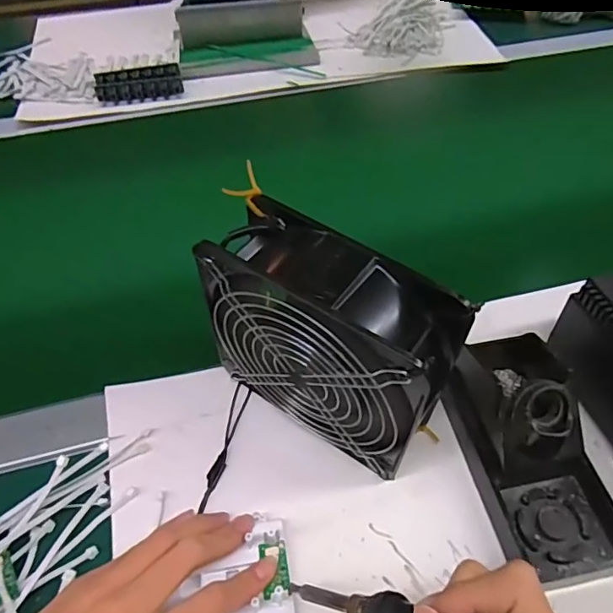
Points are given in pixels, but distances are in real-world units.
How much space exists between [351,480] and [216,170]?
509mm

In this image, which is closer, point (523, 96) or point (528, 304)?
point (528, 304)

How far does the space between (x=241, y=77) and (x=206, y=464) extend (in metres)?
0.526

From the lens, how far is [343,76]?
2.270 feet

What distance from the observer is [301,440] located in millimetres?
371

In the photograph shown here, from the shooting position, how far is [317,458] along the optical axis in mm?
364

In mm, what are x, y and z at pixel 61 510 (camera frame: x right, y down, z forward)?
(-158, 132, 336)

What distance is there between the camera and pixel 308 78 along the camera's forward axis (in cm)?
68.9

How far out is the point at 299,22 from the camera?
735 millimetres

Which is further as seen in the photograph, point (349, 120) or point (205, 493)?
point (349, 120)

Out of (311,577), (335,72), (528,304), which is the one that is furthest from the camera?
(335,72)

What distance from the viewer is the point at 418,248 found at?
2.616ft

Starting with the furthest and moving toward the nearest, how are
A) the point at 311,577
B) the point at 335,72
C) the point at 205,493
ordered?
the point at 335,72, the point at 205,493, the point at 311,577

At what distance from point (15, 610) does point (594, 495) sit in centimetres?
36.1

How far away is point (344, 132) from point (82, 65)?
0.369m

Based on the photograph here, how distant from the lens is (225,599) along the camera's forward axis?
0.272m

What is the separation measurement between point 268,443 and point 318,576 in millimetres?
93

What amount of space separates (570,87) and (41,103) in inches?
27.26

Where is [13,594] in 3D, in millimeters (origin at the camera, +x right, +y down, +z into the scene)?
(-170, 168, 303)

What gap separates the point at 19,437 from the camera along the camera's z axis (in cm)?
38.6

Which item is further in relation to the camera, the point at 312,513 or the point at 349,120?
the point at 349,120

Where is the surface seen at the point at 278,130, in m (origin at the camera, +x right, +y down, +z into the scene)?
(-0.039, -0.244, 0.718)

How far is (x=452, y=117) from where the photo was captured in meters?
0.734
